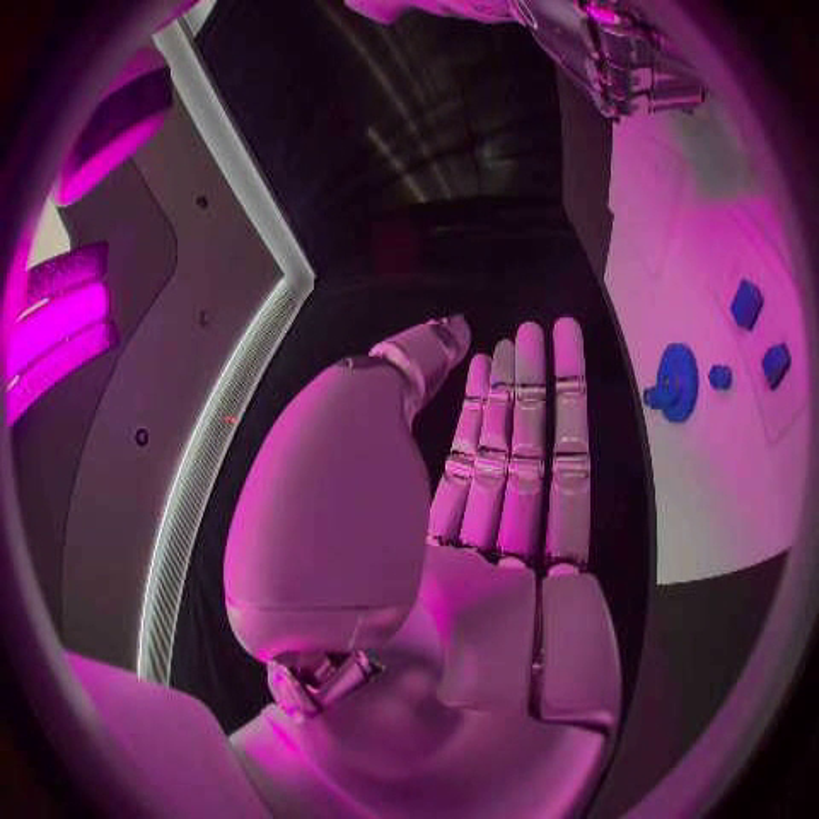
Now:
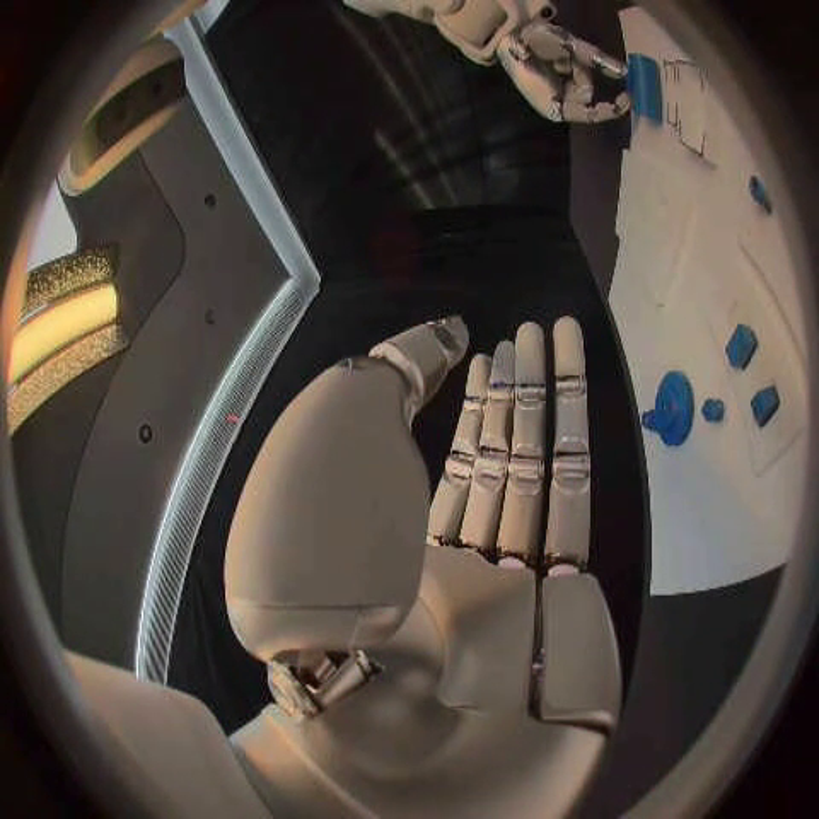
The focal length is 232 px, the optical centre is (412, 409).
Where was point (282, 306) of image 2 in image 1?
[276, 304]
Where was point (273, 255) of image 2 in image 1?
[266, 253]
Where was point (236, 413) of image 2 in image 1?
[233, 413]
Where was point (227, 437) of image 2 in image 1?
[224, 438]
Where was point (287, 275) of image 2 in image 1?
[281, 274]
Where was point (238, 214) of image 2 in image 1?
[231, 214]
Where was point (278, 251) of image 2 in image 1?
[272, 250]
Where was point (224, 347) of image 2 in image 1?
[219, 347]
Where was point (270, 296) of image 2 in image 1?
[264, 295]
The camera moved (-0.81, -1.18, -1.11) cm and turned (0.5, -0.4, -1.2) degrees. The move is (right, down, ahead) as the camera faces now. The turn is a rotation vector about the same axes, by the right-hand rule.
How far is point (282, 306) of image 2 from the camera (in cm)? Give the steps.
In image 1: (276, 304)
Lens distortion: too large to triangulate
Estimated depth ≈ 147.3 cm
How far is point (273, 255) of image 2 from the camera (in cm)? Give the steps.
In image 1: (266, 253)
Lens distortion: too large to triangulate
Estimated depth ≈ 142.5 cm
